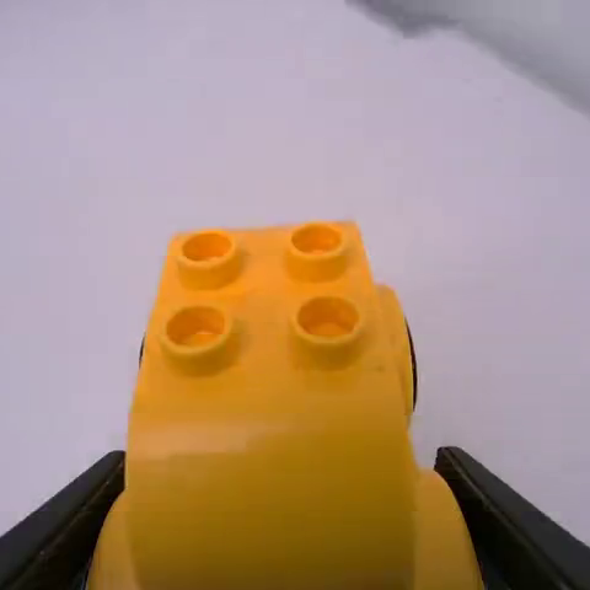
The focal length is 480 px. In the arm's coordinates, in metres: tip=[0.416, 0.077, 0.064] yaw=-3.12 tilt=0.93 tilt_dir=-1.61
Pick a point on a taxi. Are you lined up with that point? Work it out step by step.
Taxi: pixel (271, 419)
Where the gripper would land if lowered straight down: (290, 477)
Offset right in the image ≈ -0.005 m
Offset up in the image ≈ 0.001 m
Image right, in the arm's axes = (cos(yaw), sin(yaw)) = (cos(-3.12), sin(-3.12)) = (-1.000, -0.022)
Image up, in the arm's axes = (-sin(yaw), cos(yaw)) = (0.022, -1.000)
Move = offset right × image right + offset up × image up = -0.005 × (-1.000, -0.022) + 0.001 × (0.022, -1.000) = (0.005, -0.001) m
Target = tip + move = (0.416, 0.077) + (0.005, -0.001) = (0.421, 0.076) m
Distance to move = √(0.005² + (-0.001)²) = 0.005 m
Lined up (within 0.02 m)? 0.005 < 0.02, so yes
